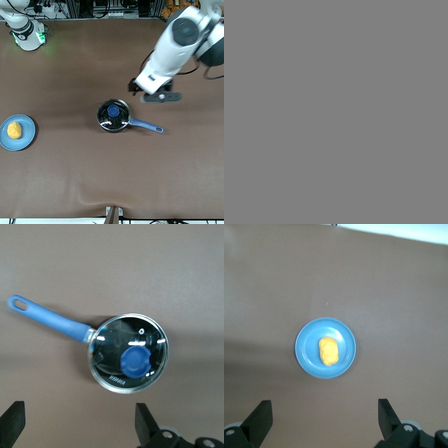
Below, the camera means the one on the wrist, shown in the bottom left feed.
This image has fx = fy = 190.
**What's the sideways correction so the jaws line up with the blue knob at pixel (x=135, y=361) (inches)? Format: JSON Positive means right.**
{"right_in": 3.5}

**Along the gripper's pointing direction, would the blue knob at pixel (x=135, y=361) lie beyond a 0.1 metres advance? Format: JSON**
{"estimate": true}

